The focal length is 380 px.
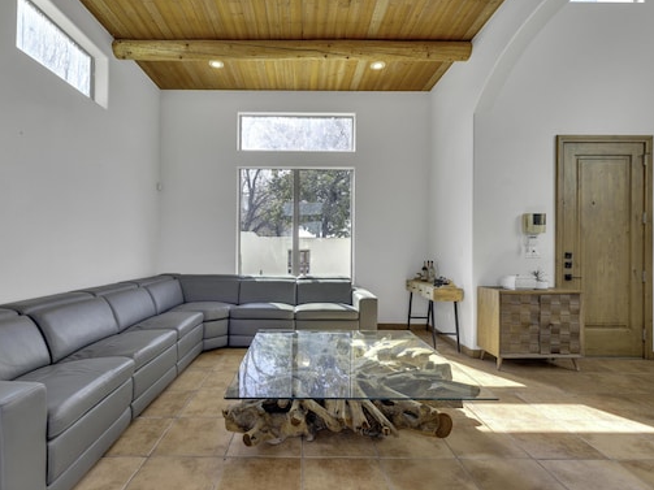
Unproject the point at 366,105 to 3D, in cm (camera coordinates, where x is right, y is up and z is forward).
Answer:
(53, 196, 535)

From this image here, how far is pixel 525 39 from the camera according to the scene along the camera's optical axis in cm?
347

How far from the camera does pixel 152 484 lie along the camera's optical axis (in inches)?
68.6

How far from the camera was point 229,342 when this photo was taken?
422 cm

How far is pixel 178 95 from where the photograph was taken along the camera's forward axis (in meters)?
5.18

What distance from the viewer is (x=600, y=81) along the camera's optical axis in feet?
13.5

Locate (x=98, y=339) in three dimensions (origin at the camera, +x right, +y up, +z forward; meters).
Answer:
(-1.71, -0.71, 2.69)

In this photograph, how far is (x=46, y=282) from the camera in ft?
9.13

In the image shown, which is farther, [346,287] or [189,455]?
[346,287]

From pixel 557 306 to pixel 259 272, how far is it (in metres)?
3.54

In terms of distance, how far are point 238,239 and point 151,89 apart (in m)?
2.28

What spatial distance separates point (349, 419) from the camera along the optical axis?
221cm

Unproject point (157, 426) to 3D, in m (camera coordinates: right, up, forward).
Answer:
(-1.07, -1.15, 2.30)

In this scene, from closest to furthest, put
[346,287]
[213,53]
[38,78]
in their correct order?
[38,78]
[213,53]
[346,287]

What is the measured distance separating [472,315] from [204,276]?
130 inches

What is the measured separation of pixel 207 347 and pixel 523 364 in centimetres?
325

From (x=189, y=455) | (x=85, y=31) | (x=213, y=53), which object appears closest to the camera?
(x=189, y=455)

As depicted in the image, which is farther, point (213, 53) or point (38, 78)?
point (213, 53)

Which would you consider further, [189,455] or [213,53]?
[213,53]

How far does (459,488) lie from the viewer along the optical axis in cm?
181

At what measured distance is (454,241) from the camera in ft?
14.8

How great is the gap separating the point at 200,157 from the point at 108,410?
12.8ft

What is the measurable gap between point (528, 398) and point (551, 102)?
303 centimetres
